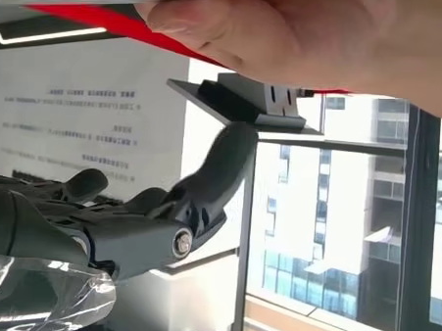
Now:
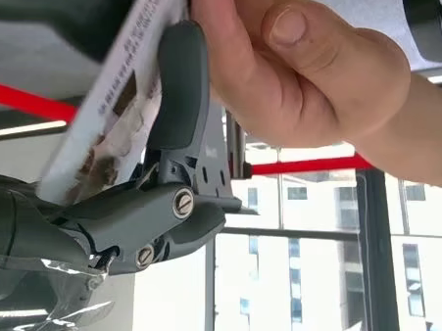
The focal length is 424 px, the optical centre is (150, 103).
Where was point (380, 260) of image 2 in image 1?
[425, 179]
